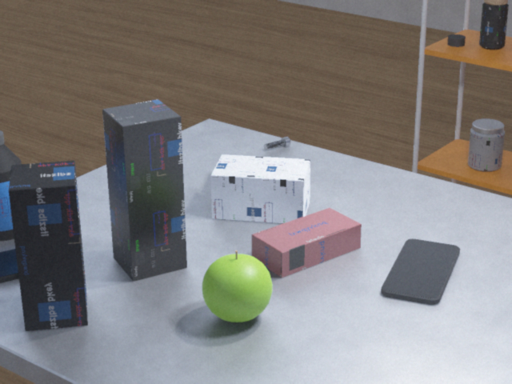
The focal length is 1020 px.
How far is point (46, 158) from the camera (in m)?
3.533
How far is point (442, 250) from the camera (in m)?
1.301
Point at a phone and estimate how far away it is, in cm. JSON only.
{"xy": [421, 271], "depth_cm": 125.0}
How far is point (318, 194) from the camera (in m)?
1.478
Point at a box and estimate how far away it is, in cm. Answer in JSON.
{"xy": [146, 188], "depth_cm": 120.9}
